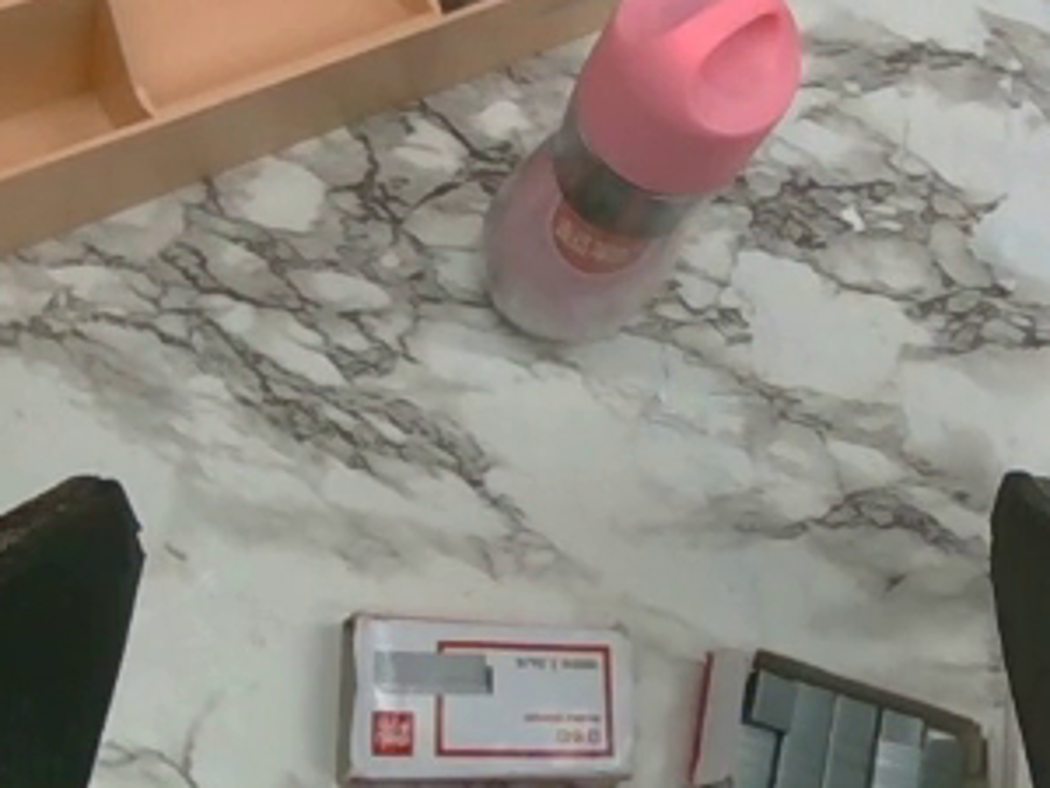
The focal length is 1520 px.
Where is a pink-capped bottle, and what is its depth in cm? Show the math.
Pixel: (698, 61)
Endpoints: (569, 108), (706, 194)
Span in the image = √((706 − 569)² + (194 − 108)²) = 162 px
True span ≈ 3.5 cm
Distance from the camera = focal length × true span ÷ span in the image = 1520 × 3.5 ÷ 162 = 32.8 cm
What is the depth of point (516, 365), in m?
0.410
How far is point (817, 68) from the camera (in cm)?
48.3
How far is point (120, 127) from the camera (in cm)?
37.3
